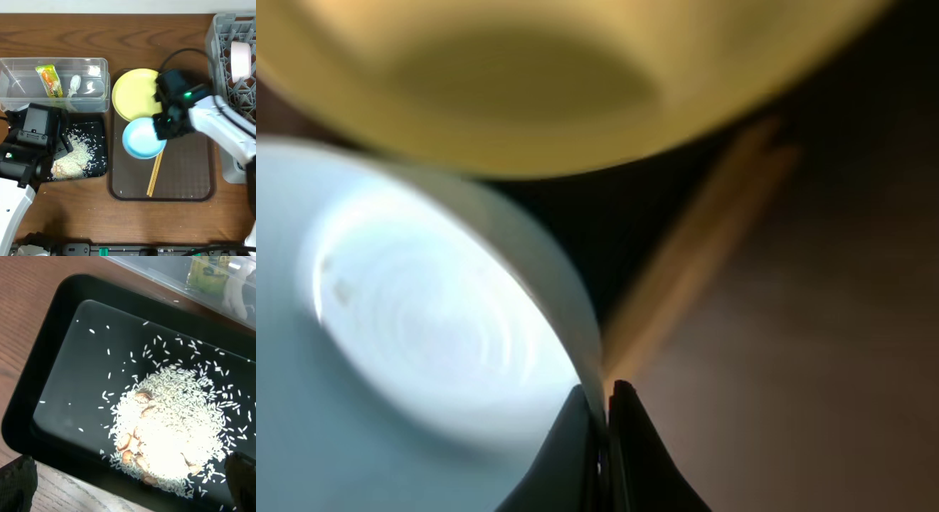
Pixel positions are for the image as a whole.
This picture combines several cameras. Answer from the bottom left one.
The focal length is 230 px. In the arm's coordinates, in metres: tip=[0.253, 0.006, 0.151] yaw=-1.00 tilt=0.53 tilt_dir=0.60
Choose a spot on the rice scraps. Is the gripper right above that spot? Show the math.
Rice scraps: at (173, 423)
Going straight down, the gripper lands at: (129, 426)
Error right in the picture ≈ 0.048 m
Error up in the picture ≈ 0.004 m
Picture right, in the arm's axes = (cos(yaw), sin(yaw)) = (cos(-1.00), sin(-1.00)) = (0.540, -0.841)
Picture up, in the arm's axes = (-sin(yaw), cos(yaw)) = (0.841, 0.540)
Move = error right · picture right + error up · picture up = 0.048 · (0.540, -0.841) + 0.004 · (0.841, 0.540) = (0.029, -0.038) m
Goal = tip + move = (0.253, 0.006) + (0.029, -0.038) = (0.282, -0.032) m
Distance to move = √(0.029² + (-0.038)²) = 0.048 m
Lined up (within 0.02 m)? 0.048 ≥ 0.02, so no
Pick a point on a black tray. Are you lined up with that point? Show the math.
Black tray: at (42, 391)
Going straight down, the gripper lands at: (129, 426)
Error right in the picture ≈ -0.099 m
Error up in the picture ≈ 0.038 m
Picture right, in the arm's axes = (cos(yaw), sin(yaw)) = (cos(-1.00), sin(-1.00)) = (0.540, -0.841)
Picture up, in the arm's axes = (-sin(yaw), cos(yaw)) = (0.841, 0.540)
Move = error right · picture right + error up · picture up = -0.099 · (0.540, -0.841) + 0.038 · (0.841, 0.540) = (-0.022, 0.104) m
Goal = tip + move = (0.253, 0.006) + (-0.022, 0.104) = (0.231, 0.110) m
Distance to move = √((-0.022)² + 0.104²) = 0.106 m
Lined up (within 0.02 m)? 0.106 ≥ 0.02, so no
